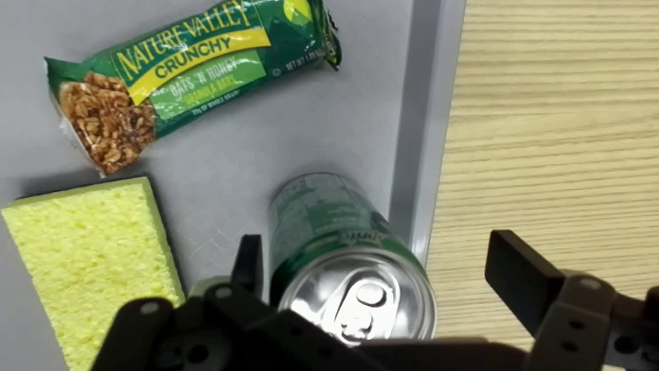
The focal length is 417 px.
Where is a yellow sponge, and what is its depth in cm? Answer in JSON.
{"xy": [93, 263], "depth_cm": 21.5}
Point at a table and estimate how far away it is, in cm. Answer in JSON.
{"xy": [545, 144], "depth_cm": 23.5}
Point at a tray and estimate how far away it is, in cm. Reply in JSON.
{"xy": [350, 119], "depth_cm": 22.0}
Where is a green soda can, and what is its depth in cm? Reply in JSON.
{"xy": [336, 235], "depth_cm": 14.0}
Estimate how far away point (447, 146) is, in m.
0.231
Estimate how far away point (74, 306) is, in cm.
22.2
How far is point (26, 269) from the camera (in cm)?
23.4
